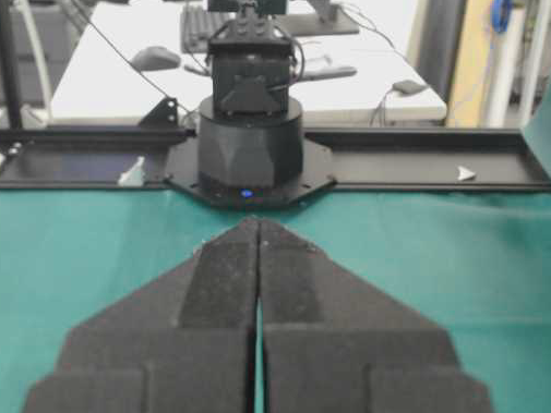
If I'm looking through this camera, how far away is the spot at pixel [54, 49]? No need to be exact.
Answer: ~3018 mm
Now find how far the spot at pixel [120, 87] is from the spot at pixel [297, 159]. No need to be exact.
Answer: ~473 mm
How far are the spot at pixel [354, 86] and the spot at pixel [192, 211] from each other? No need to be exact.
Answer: ~507 mm
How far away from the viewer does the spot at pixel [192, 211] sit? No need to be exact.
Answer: ~769 mm
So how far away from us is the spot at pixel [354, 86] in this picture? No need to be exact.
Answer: ~1178 mm
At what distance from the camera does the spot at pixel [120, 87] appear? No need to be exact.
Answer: ~1147 mm
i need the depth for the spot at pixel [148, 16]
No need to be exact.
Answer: ~1542 mm
